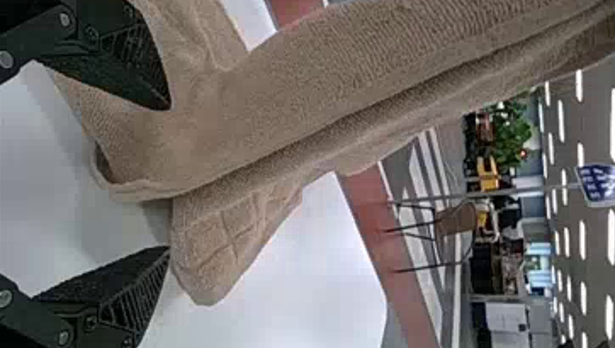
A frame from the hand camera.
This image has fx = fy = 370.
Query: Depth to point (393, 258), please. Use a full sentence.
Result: From where the picture was taken, point (393, 258) is about 347.4 centimetres away.
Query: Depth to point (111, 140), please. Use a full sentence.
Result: From where the picture was taken, point (111, 140) is about 22.6 centimetres away.
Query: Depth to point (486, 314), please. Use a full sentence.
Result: From where the picture was taken, point (486, 314) is about 774.3 centimetres away.
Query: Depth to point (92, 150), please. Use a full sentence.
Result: From where the picture was taken, point (92, 150) is about 23.1 centimetres away.
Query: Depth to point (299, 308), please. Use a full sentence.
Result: From where the picture was taken, point (299, 308) is about 42.5 centimetres away.
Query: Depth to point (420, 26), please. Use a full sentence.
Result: From where the picture was taken, point (420, 26) is about 17.0 centimetres away.
